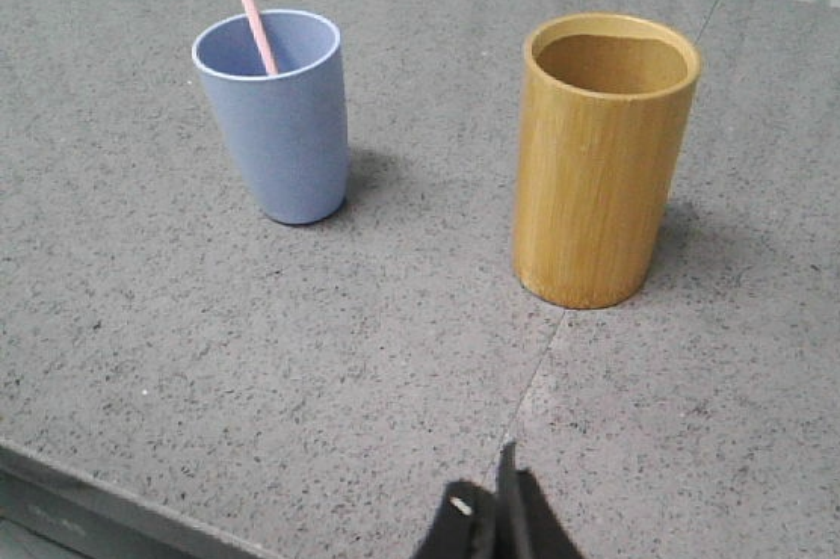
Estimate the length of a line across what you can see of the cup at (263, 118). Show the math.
True size ≈ 6.9 cm
Endpoints: (219, 123), (345, 111)
Apparent size = sqrt((345 - 219)^2 + (123 - 111)^2) = 127 px
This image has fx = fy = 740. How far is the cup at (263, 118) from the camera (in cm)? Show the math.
Depth = focal length * true size / apparent size = 740 * 6.9 / 127 = 40.2 cm
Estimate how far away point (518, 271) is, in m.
0.428
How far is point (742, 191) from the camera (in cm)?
49.3
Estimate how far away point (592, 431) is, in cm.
36.3
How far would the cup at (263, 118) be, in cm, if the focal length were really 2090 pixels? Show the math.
Depth = focal length * true size / apparent size = 2090 * 6.9 / 127 = 113.6 cm
